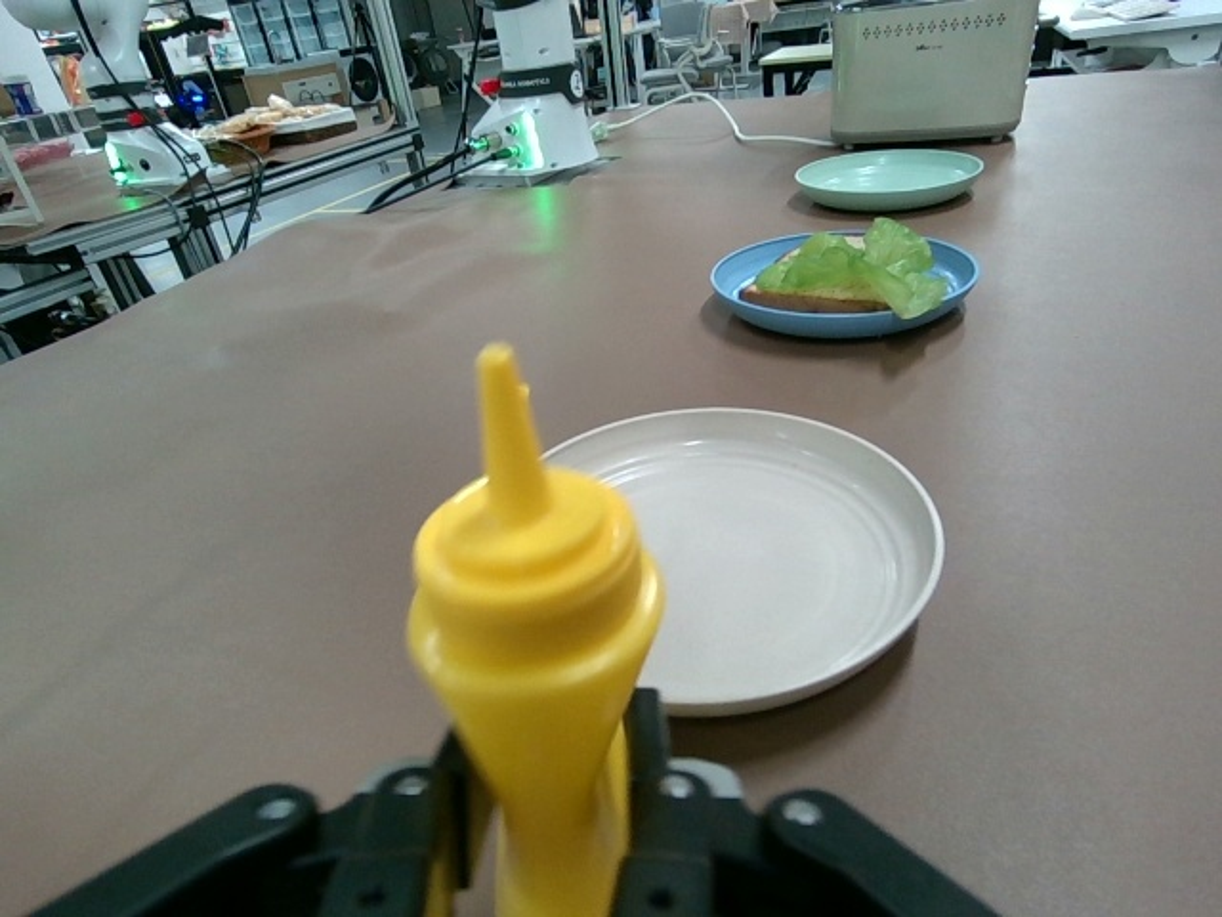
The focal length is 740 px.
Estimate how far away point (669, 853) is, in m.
0.097
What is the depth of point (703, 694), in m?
0.265
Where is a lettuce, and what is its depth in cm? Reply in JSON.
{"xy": [888, 272], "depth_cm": 50.6}
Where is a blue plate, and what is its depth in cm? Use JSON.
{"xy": [842, 323], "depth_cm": 49.4}
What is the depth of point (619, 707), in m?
0.123
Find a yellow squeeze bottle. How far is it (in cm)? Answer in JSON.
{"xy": [537, 606], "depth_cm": 10.8}
